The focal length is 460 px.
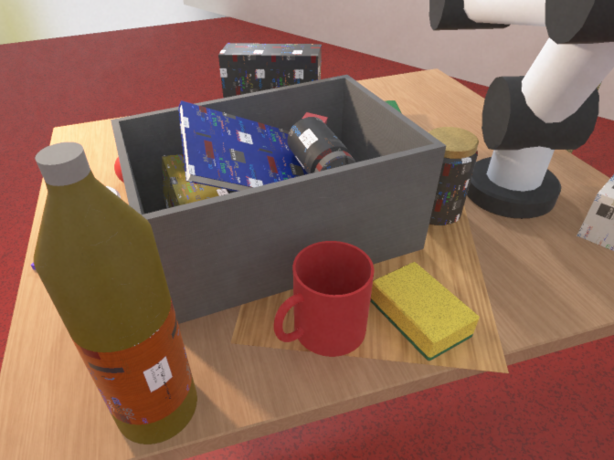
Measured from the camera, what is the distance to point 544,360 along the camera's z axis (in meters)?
1.490

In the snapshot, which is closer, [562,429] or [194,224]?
[194,224]

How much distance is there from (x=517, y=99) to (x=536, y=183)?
153 millimetres

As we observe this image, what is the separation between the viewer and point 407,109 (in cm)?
104.4

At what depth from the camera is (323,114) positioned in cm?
77.4

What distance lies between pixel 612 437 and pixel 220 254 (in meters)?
1.317

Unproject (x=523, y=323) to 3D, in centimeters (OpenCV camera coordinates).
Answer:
(26.2, 11.4, 58.1)

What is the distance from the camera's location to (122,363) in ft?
1.202

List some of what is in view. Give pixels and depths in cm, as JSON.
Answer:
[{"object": "mug", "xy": [324, 313], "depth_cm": 49.1}, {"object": "jar", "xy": [317, 146], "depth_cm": 60.2}, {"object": "bottle", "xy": [112, 297], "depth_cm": 32.2}]

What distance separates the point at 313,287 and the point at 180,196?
0.212 metres

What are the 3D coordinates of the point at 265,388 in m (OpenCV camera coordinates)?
(-0.047, 0.175, 0.505)

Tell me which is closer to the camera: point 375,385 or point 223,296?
point 375,385

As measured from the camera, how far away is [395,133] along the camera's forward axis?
25.78 inches

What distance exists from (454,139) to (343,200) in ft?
0.700

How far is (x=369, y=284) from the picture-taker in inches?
19.28

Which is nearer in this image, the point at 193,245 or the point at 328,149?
the point at 193,245

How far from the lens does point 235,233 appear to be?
0.521 m

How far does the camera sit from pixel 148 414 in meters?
0.420
